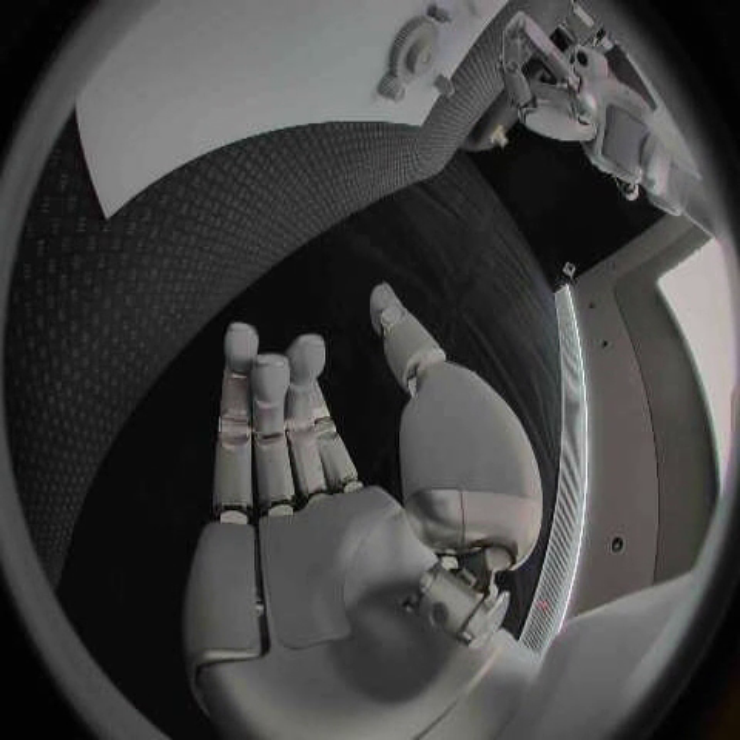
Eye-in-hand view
Question: What depth does the camera see point (193, 241) at?
Answer: 113mm

Question: What depth does the camera see point (279, 165) at?
Answer: 136mm

Question: What depth does the camera see point (514, 358) at?
Answer: 1008mm

Question: What depth does the camera see point (480, 333) at?
Answer: 905mm

Question: What depth does the camera see point (216, 253) at?
Answer: 143mm

